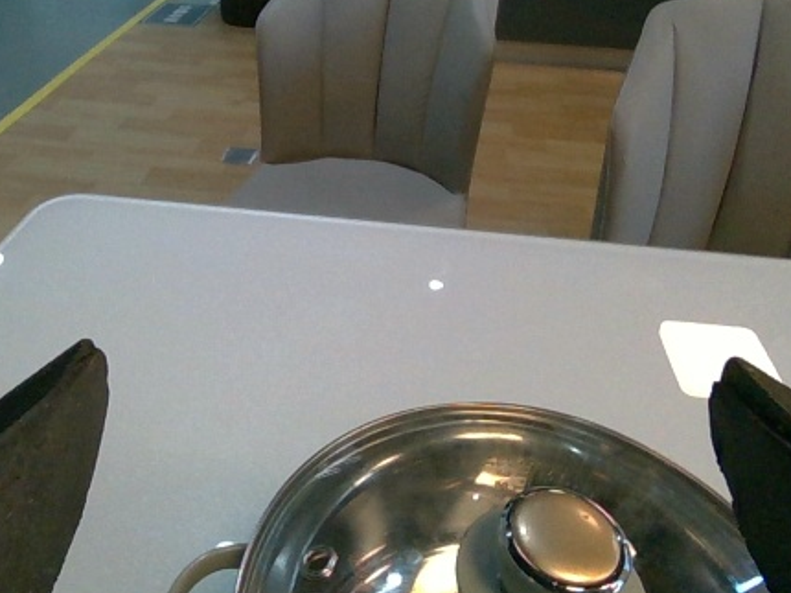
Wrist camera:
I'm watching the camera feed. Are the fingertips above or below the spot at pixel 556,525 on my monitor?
Above.
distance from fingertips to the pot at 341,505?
266 mm.
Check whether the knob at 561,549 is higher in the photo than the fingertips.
No.
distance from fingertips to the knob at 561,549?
196 mm.
